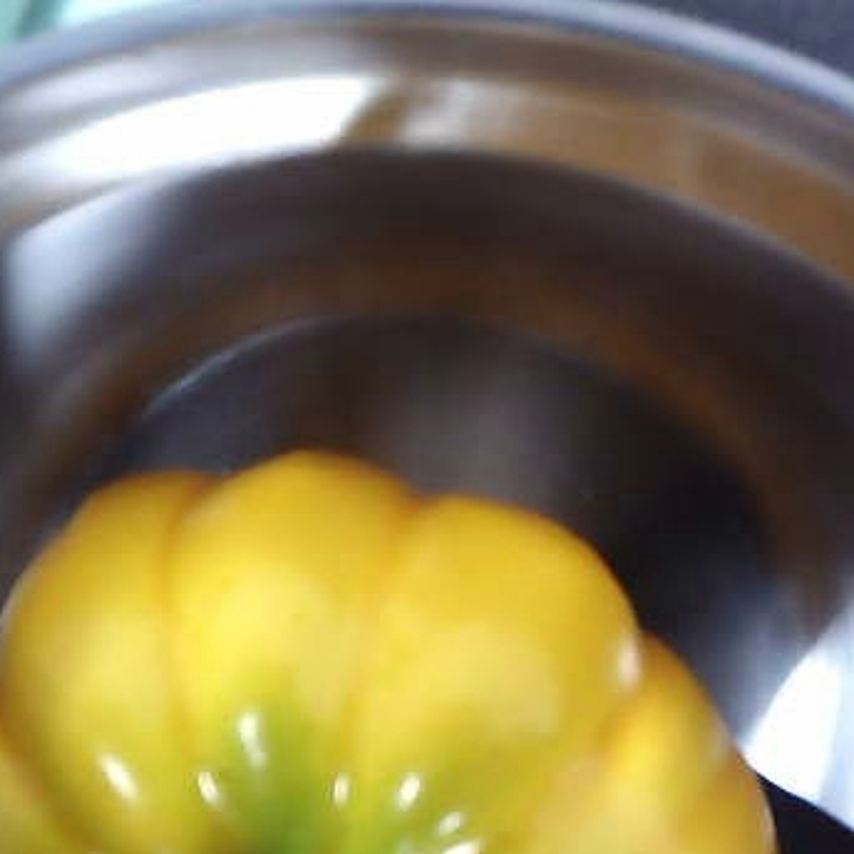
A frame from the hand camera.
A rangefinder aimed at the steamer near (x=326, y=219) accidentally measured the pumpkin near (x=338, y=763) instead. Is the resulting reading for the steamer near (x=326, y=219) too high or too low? too low
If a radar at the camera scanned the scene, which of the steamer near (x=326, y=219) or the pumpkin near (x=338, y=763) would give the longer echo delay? the steamer
